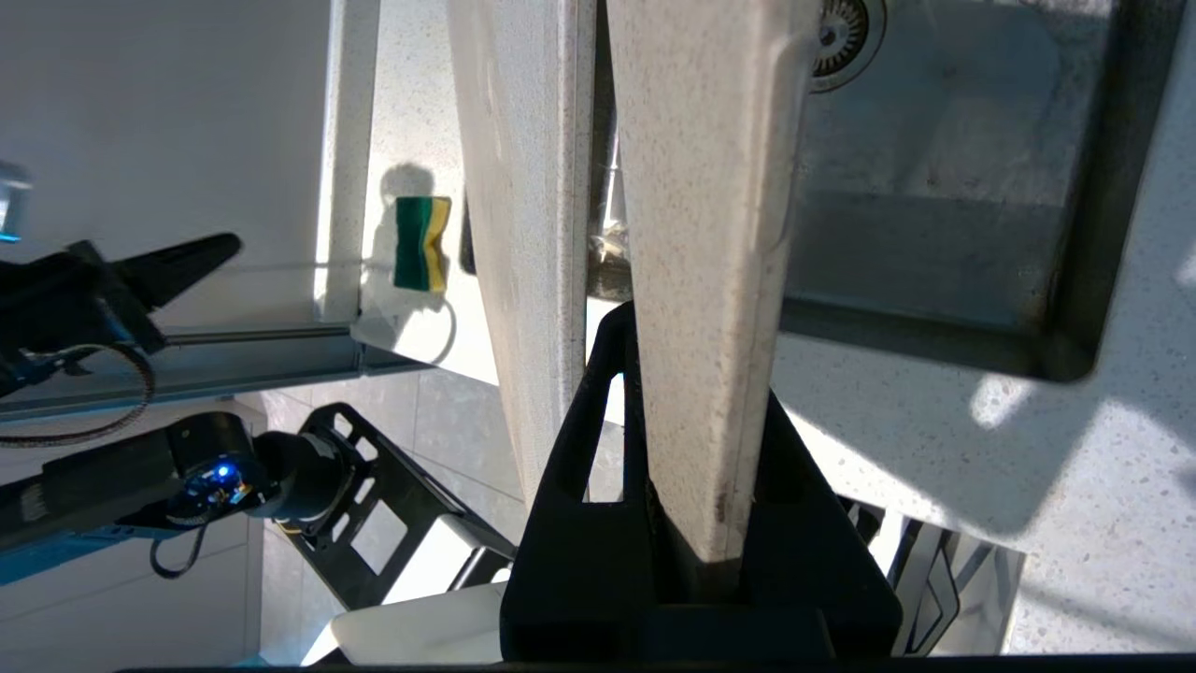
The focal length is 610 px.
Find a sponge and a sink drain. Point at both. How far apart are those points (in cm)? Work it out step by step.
Sponge: pixel (421, 211), depth ≈ 62.2 cm
Sink drain: pixel (865, 34), depth ≈ 56.1 cm
Offset in the image plane ≈ 45.9 cm
Depth offset = 62.2 − 56.1 = 6.1 cm
Straight-line distance = √(offset in the image plane² + depth offset²) = √(45.9² + 6.1²) = 46.3 cm
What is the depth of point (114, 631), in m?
2.23
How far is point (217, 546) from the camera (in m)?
2.40
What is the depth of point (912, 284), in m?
0.56
